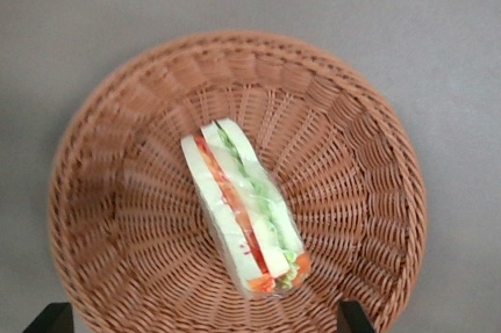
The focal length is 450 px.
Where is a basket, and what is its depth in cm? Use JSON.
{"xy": [121, 224], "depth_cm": 39.5}
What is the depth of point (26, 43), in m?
0.386
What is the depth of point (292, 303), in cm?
39.8
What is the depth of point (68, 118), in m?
0.395
